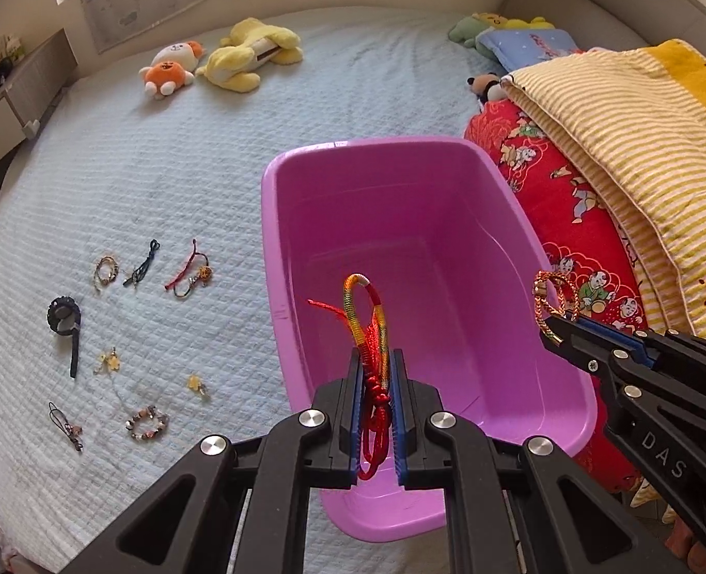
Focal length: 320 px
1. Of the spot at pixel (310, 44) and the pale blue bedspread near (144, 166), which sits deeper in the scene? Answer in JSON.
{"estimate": "spot at pixel (310, 44)"}
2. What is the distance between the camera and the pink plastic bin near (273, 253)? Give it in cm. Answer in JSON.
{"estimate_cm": 25.5}
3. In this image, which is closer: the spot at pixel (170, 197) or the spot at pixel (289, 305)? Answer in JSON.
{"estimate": "spot at pixel (289, 305)"}
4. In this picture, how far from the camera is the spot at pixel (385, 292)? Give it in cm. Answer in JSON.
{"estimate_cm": 44.7}
